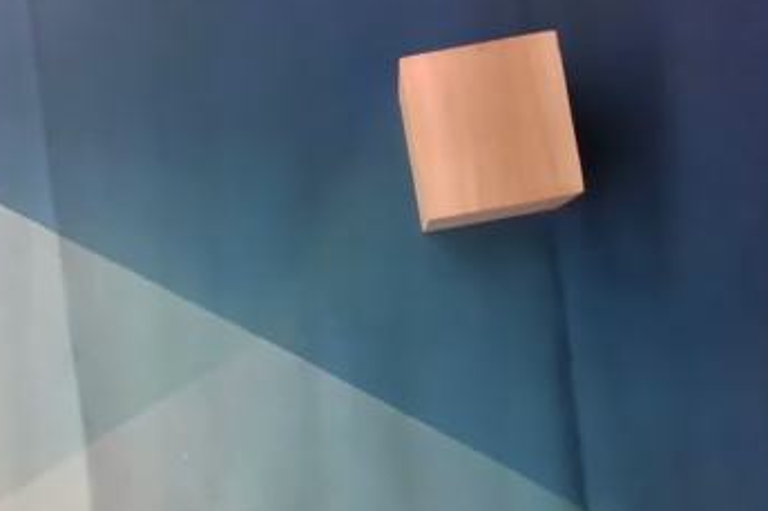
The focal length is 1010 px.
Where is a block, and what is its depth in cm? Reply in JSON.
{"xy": [483, 94], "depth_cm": 37.3}
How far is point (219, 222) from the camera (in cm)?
42.9
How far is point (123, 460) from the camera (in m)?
0.428
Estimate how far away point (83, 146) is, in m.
0.429
